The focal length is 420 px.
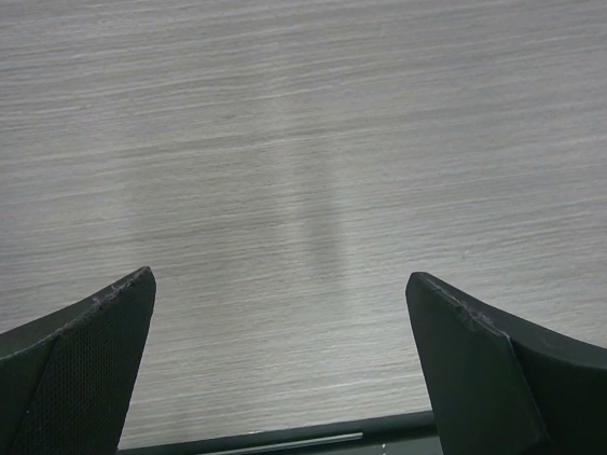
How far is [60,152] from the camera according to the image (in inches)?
12.57

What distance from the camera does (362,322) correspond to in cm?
33.1

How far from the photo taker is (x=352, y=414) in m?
0.330

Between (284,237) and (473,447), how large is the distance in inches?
9.36

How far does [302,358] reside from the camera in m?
0.328

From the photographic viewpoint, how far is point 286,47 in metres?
0.328

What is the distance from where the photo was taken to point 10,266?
12.49 inches

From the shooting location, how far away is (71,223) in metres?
0.320

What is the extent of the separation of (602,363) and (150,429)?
333 millimetres

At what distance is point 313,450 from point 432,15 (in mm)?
354

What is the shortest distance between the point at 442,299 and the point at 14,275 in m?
0.328

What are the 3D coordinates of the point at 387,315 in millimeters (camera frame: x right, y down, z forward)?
(65, 69, 332)

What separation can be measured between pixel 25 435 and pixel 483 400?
0.309ft

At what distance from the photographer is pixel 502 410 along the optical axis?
0.088 metres

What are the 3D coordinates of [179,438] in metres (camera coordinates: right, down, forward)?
(-0.096, 0.164, 0.323)

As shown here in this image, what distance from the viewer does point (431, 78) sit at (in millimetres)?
334

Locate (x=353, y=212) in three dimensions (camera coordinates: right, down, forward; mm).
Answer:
(38, -11, 330)

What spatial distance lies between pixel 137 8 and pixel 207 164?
0.437ft
